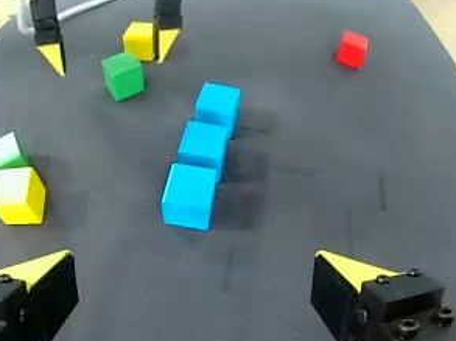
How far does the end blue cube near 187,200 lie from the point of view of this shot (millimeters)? Roughly 196 millimeters.
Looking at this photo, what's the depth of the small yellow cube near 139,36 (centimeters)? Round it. 32 centimeters, roughly.
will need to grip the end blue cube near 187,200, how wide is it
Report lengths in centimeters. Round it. That'd be about 3 centimeters.
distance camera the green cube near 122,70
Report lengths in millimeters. Looks like 279 millimeters.
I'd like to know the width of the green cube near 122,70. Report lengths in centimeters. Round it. Close to 3 centimeters.
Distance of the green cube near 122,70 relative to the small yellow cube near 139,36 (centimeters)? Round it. I get 6 centimeters.
